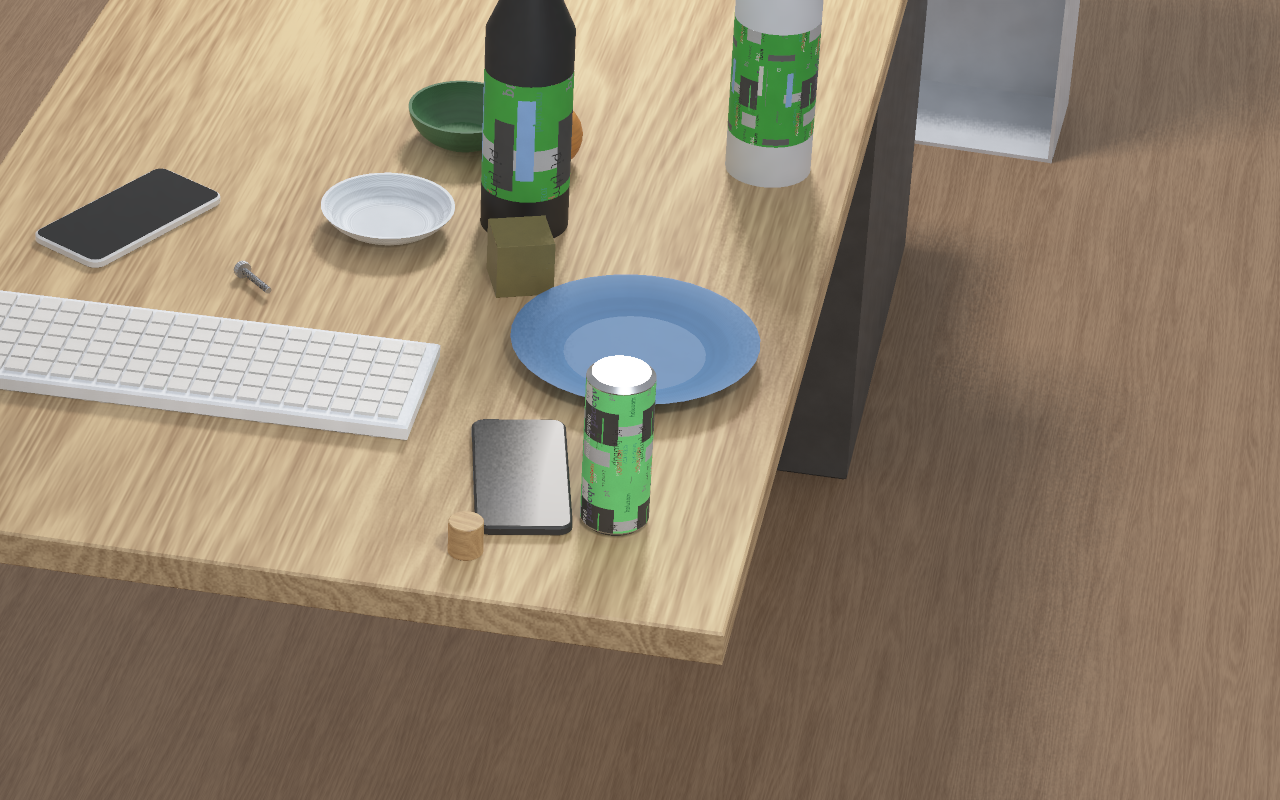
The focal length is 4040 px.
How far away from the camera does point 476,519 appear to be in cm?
304.1

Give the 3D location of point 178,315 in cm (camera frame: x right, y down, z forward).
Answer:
(-37.6, -6.9, 329.3)

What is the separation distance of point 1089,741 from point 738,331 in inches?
38.86

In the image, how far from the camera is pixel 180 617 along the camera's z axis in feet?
13.92

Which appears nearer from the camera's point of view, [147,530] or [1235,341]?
[147,530]

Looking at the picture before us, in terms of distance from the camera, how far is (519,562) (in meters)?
3.04

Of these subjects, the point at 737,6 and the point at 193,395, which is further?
the point at 737,6

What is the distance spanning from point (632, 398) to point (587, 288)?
0.36 m

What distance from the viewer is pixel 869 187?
14.180ft

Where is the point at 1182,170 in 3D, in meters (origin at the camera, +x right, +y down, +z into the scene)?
(0.695, -0.294, 5.175)

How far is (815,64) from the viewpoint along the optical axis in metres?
3.51

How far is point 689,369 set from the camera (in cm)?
328.2

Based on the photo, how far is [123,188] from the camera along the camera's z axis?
11.430 ft

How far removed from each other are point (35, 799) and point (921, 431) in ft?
3.86

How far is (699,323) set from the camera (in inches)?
131.34

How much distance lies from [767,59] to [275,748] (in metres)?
0.98
